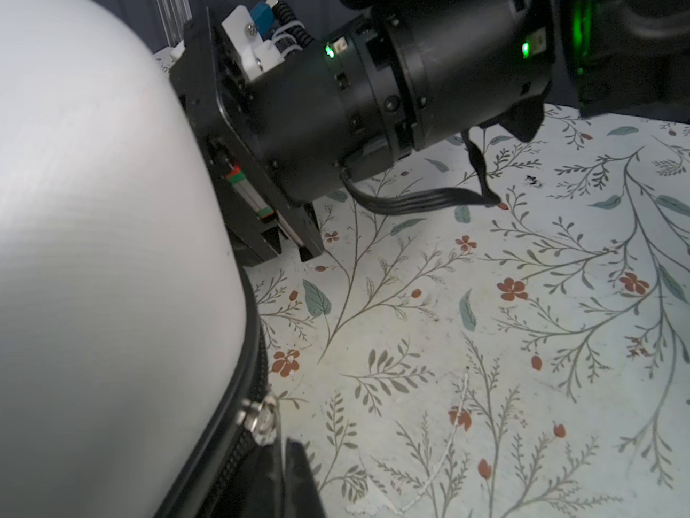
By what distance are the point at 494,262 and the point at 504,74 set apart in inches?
6.78

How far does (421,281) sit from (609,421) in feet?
0.40

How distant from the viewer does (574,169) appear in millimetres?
358

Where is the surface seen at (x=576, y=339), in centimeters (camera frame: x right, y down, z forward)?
(14.0, 4.7, 25.3)

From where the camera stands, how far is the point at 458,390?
227mm

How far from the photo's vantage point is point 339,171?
0.15m

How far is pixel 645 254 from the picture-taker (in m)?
0.30

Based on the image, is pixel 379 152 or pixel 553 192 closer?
pixel 379 152

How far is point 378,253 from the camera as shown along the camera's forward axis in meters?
0.29

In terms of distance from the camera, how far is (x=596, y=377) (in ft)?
0.78

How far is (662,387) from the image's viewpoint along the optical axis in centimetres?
23.6

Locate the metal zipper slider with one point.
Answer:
(258, 421)

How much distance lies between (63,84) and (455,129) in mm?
135

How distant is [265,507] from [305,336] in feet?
0.57

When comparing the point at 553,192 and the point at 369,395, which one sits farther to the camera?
the point at 553,192

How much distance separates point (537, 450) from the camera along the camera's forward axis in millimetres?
210

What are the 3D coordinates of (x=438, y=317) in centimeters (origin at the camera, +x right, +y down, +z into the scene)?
(6.0, 3.7, 25.7)

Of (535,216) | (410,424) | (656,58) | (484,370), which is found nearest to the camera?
(656,58)
